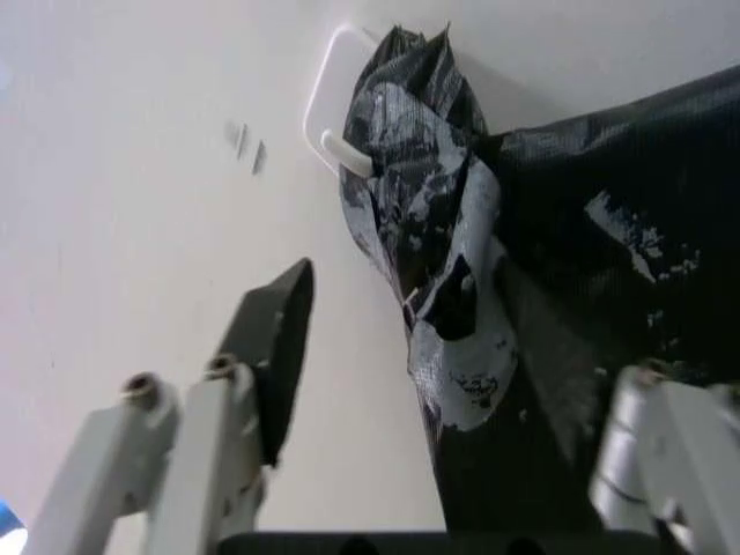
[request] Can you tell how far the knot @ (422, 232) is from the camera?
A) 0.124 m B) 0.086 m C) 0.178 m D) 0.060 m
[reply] A
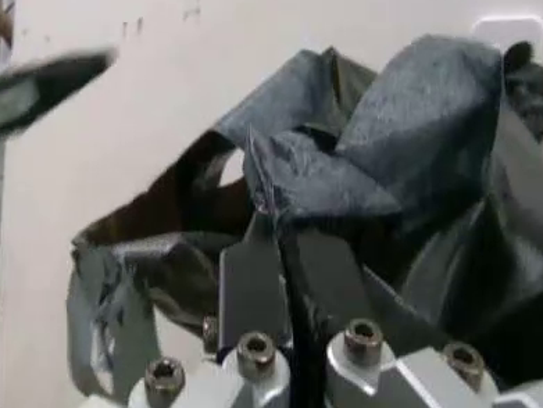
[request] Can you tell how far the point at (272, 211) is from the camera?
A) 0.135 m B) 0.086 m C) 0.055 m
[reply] A
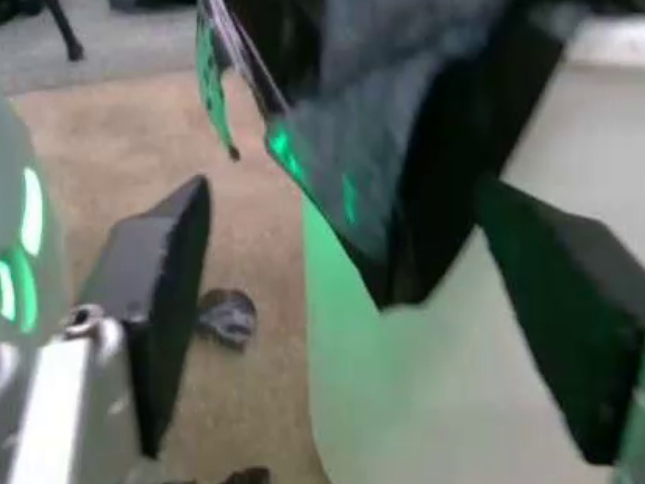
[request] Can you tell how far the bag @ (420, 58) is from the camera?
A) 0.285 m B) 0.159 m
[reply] B
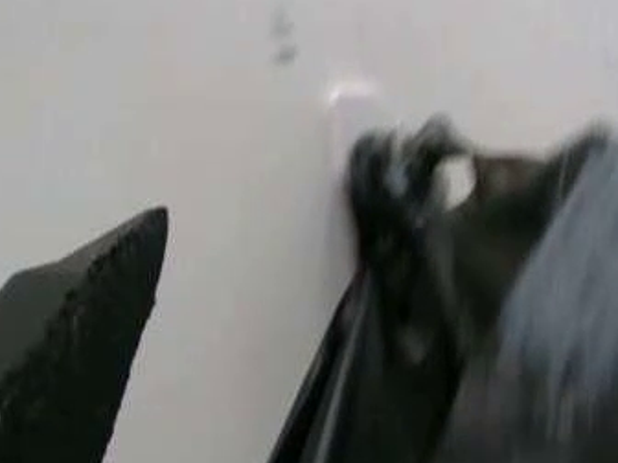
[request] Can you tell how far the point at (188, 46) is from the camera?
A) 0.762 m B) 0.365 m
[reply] B
